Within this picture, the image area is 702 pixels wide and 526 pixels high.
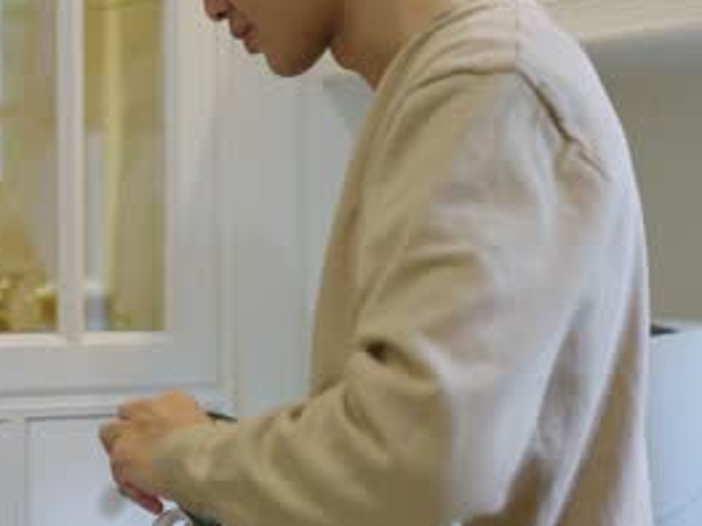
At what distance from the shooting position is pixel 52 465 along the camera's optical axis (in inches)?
88.4

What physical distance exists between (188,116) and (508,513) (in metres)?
1.38

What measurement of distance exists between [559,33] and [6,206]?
1293 millimetres

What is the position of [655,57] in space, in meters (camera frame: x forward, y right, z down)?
(2.20, 0.34, -0.23)

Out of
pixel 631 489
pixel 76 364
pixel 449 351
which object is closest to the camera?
pixel 449 351

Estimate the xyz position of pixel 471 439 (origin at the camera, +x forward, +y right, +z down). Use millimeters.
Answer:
(978, 60, 89)

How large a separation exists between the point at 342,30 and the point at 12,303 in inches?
45.4

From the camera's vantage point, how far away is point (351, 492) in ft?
3.28

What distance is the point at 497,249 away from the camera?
1000 millimetres

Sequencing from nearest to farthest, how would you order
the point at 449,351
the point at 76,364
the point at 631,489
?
the point at 449,351, the point at 631,489, the point at 76,364

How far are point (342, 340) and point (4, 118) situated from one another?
49.4 inches

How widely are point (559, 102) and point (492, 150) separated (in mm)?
55

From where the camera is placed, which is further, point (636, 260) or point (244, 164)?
point (244, 164)

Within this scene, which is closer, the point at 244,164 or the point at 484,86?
the point at 484,86

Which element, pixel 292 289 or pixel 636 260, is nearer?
pixel 636 260

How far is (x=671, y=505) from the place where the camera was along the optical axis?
213 cm

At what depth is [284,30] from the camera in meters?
1.22

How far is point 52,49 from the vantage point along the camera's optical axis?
230cm

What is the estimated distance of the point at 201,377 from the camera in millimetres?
2423

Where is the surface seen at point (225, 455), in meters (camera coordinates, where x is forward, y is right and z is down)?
(1.07, -0.07, 0.11)

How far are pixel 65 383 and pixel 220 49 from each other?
0.48m

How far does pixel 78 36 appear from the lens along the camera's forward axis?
89.9 inches

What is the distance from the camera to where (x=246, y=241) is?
2.46 meters
